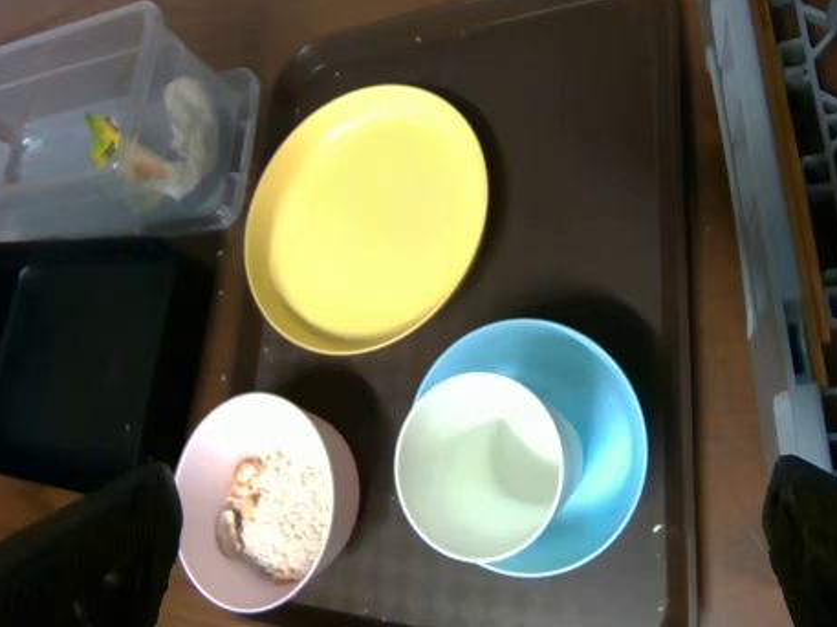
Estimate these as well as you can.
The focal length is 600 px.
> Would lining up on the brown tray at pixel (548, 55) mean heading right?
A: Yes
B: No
A
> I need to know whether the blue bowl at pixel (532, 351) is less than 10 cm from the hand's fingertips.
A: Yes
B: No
B
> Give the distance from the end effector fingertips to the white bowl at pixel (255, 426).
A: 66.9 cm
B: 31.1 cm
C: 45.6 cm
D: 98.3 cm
B
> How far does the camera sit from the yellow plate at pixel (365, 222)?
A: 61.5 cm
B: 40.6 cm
B
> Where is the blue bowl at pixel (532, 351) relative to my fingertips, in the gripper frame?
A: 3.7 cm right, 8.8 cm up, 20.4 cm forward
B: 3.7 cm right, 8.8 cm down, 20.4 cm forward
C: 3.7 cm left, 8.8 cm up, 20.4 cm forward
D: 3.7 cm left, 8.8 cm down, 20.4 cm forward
B
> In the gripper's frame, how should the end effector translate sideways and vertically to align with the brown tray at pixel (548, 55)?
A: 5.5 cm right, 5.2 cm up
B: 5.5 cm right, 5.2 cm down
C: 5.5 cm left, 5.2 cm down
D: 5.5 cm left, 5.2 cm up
A
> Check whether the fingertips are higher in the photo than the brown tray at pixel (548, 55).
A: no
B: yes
A
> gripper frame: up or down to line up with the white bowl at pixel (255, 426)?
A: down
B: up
A
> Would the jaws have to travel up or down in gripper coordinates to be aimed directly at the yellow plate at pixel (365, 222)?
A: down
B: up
A
